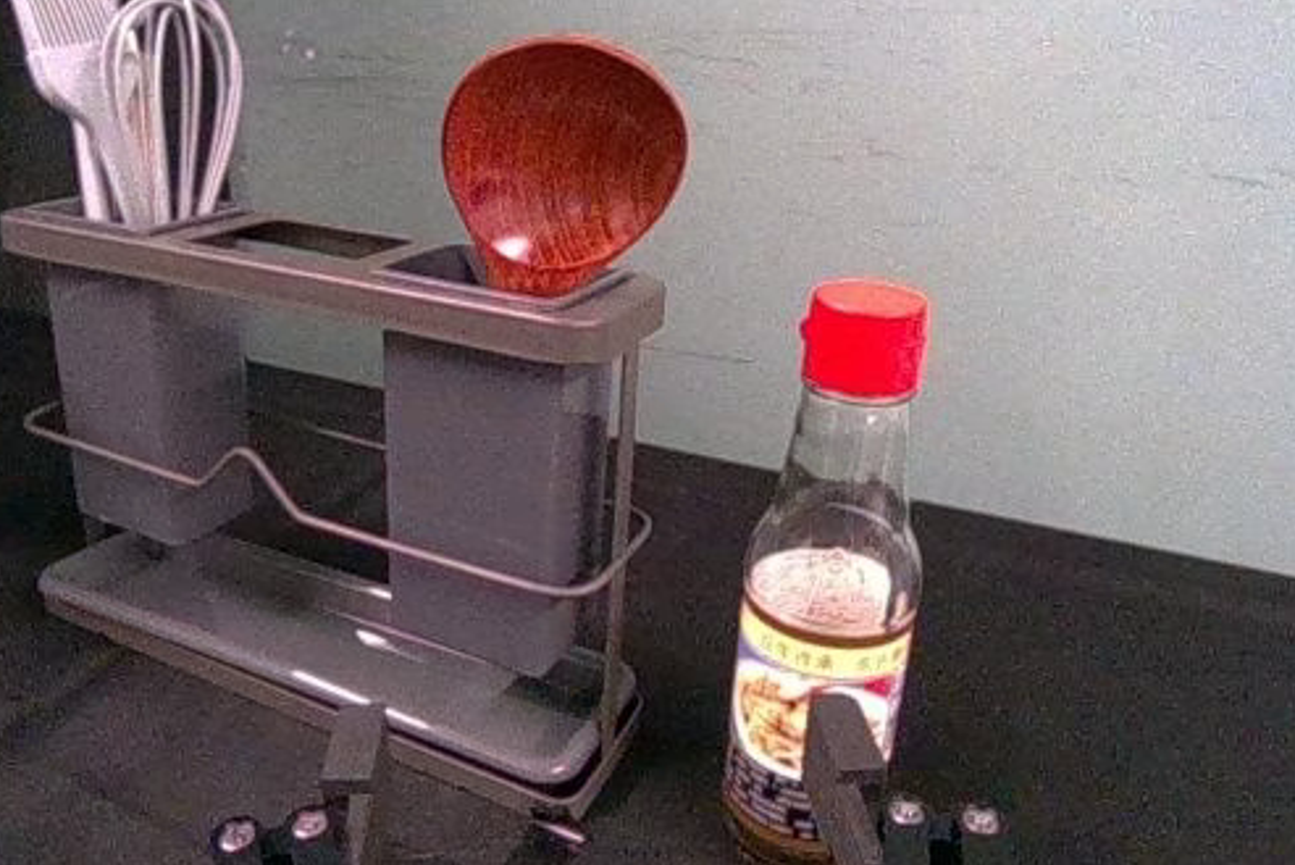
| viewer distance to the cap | 0.23 m |
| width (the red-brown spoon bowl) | 0.06 m |
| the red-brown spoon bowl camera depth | 0.26 m |
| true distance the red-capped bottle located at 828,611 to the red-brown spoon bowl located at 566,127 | 0.14 m |
